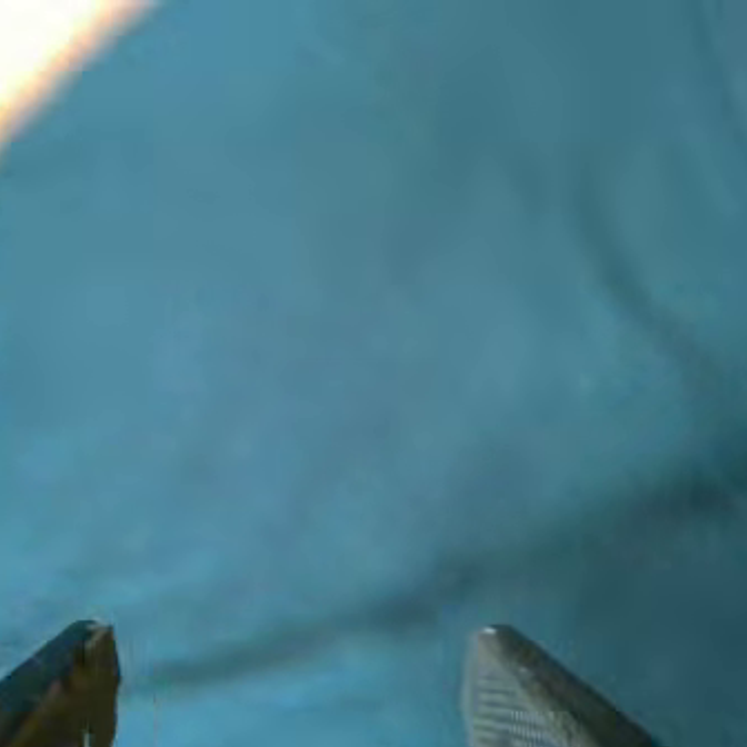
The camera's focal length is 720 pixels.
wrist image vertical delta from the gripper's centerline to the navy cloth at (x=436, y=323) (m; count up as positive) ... 0.012
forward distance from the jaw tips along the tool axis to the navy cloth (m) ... 0.104
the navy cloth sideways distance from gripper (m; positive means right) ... 0.037
